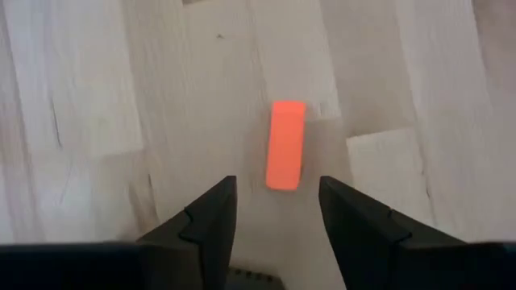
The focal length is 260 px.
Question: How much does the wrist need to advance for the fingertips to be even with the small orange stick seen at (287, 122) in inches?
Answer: 2.8 inches.

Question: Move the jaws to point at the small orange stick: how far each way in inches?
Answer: 0.4 inches right, 0.3 inches up.

